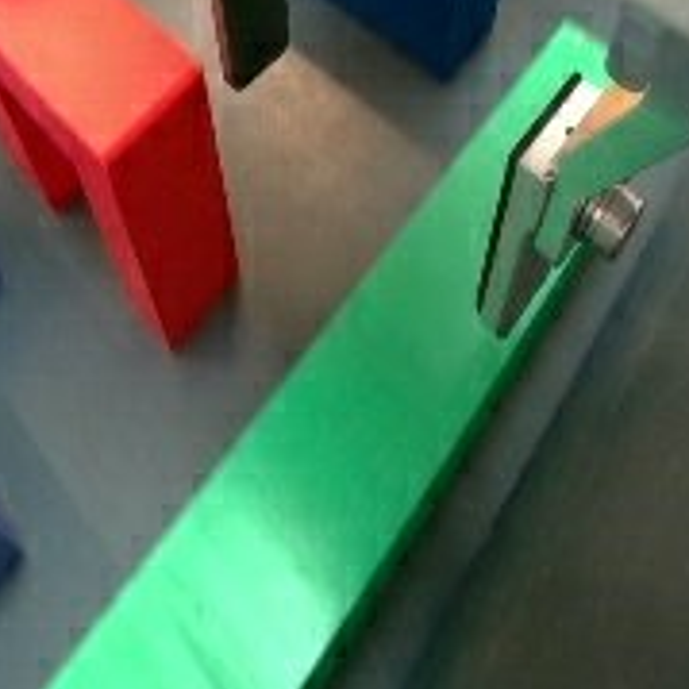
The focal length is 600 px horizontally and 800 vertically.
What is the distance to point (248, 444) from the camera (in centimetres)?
13.8

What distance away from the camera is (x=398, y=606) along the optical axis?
16.1 cm

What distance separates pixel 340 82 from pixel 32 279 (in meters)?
0.124

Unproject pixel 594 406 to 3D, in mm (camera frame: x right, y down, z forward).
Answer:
(67, 12, 163)

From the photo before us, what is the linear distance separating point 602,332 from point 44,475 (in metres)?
0.166

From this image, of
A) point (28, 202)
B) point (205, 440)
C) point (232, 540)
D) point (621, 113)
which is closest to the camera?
point (621, 113)

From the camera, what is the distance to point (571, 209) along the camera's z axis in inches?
4.32

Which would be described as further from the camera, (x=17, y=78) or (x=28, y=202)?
(x=28, y=202)

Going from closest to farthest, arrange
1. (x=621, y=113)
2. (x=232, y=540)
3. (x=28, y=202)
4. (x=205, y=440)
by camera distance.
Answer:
(x=621, y=113) < (x=232, y=540) < (x=205, y=440) < (x=28, y=202)

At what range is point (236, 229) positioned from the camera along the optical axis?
0.205 meters

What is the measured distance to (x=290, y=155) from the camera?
21.7 centimetres

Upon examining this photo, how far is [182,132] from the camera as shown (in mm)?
145

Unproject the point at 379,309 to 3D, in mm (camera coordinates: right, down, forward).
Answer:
(9, -7, 151)

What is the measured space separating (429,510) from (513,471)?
0.101 feet

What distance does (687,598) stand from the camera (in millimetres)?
117

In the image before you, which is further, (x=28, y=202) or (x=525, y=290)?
(x=28, y=202)

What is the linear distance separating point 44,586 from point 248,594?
71 millimetres

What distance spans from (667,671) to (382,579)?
0.060 m

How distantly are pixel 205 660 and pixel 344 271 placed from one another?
10.5 centimetres

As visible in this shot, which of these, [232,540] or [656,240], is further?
[656,240]

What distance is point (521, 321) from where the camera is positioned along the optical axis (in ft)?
0.493

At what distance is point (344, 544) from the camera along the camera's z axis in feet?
0.427

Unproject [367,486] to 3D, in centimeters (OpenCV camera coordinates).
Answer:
(0.5, 2.3, 13.5)
